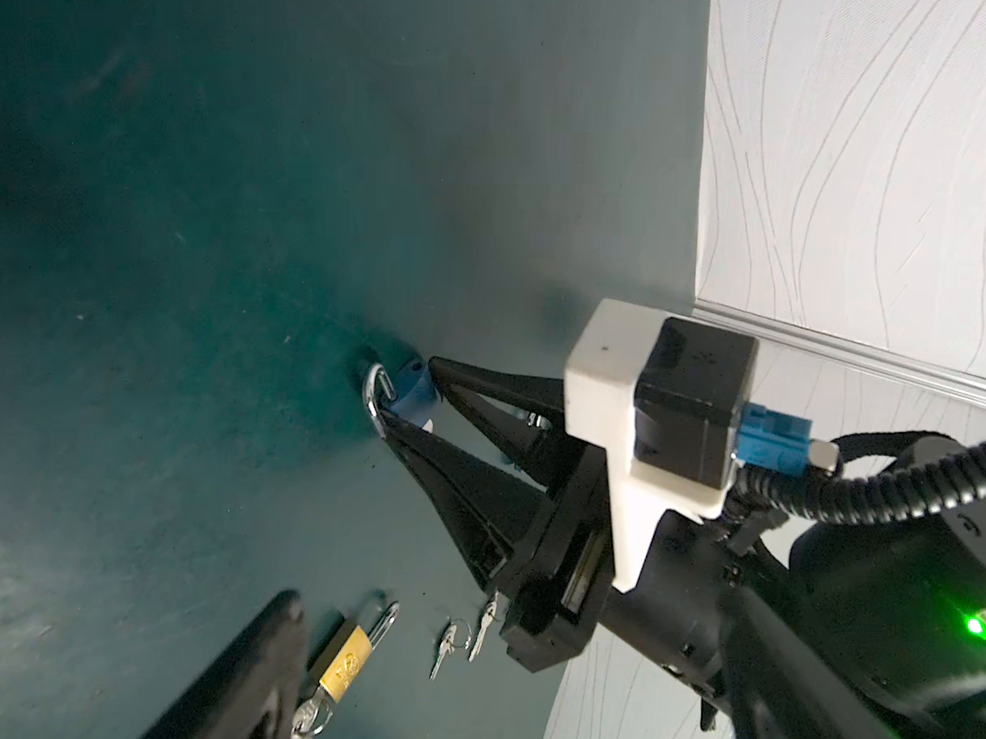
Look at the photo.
On the image's horizontal axis, does the key located at 484,624 fall left or right of the brass padlock located at 333,671? Right
Destination is the key located at 484,624. Moving the blue padlock located at 414,401 there: closer to the camera or farther from the camera? Farther
The direction from the blue padlock located at 414,401 to the brass padlock located at 333,671 in the image: down or up? Down
depth relative to the camera, the key located at 484,624 vs the brass padlock located at 333,671: farther or closer? Farther
Tell me: right or left, which direction moves the gripper toward the blue padlock located at 414,401? Left
Which direction in the image, down or up, should the blue padlock located at 414,401 be moved toward the key located at 484,624? Down
